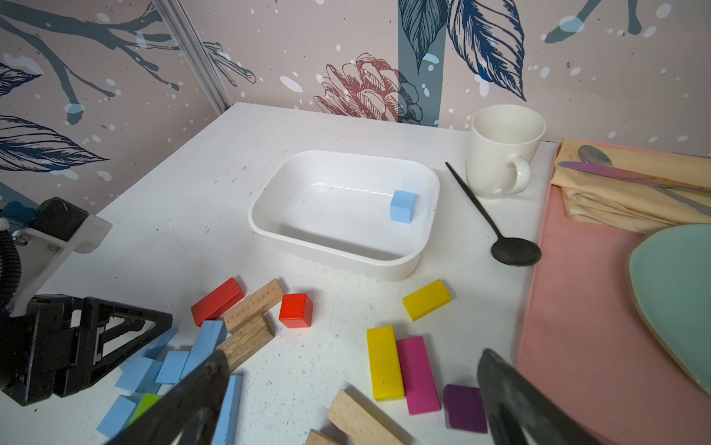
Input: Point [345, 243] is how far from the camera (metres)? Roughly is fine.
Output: I'd estimate 0.37 m.
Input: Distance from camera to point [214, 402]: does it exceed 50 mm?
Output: Yes
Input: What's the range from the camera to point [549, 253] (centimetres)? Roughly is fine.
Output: About 30 cm.
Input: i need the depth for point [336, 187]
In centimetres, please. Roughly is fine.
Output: It's roughly 44 cm from the lens.
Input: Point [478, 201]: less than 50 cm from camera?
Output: Yes
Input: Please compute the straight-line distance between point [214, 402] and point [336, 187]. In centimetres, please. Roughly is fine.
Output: Around 37 cm.
